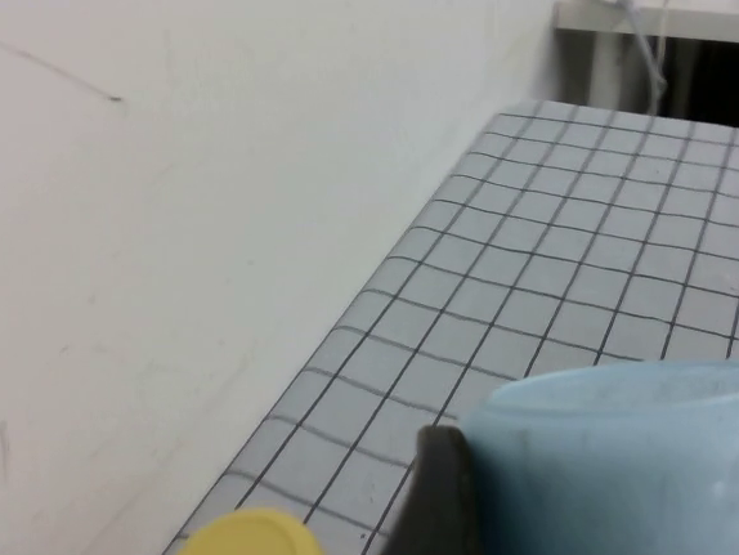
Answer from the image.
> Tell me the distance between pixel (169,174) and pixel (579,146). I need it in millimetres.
576 mm
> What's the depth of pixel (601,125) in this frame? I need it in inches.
35.6 in
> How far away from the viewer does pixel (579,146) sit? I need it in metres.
0.867 m
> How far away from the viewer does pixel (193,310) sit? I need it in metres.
0.448 m
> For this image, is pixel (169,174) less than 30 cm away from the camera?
nope
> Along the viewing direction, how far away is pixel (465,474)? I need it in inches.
3.8 in
